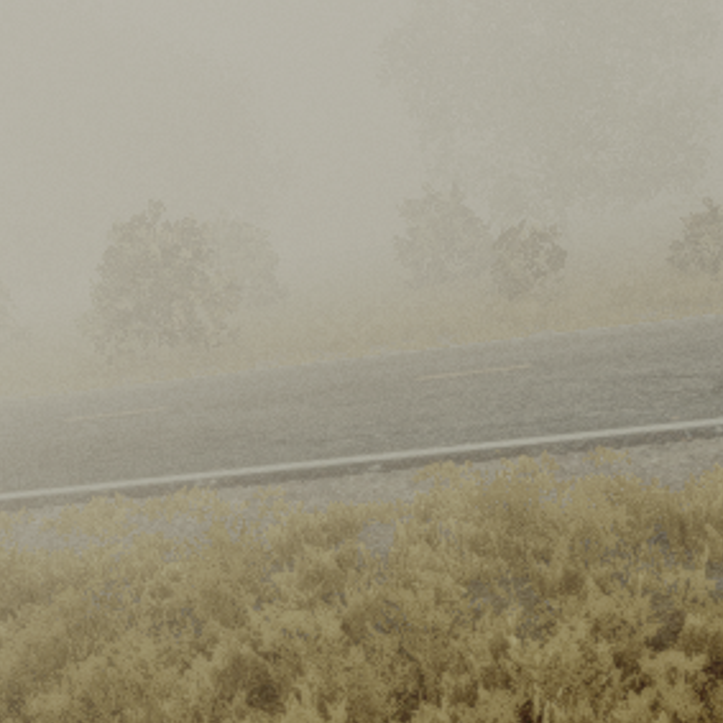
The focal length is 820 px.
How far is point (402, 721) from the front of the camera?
4701 mm

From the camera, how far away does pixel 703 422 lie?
8604 mm

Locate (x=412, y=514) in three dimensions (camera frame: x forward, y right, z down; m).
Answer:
(7.46, 0.49, 1.45)

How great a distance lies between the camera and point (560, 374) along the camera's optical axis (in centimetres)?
1156

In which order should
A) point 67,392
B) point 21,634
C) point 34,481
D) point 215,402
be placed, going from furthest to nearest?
point 67,392, point 215,402, point 34,481, point 21,634

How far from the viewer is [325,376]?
1426cm

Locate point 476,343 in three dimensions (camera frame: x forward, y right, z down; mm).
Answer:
(16043, 2284, -257)

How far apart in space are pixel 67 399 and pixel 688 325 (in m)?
11.6

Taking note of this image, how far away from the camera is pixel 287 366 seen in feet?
54.8

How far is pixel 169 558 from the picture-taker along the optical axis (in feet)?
24.9

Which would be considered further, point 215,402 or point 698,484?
point 215,402

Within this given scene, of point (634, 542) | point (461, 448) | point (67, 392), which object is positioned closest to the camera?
point (634, 542)

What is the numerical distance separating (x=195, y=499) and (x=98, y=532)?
3.58 feet

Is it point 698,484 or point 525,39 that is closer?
point 698,484

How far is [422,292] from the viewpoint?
25498 millimetres

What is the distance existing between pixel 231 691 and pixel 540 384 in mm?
6973

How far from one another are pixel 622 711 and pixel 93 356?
20.5m

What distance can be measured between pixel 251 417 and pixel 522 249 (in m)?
11.5

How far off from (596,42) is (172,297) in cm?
2579

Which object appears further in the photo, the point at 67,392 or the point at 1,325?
the point at 1,325
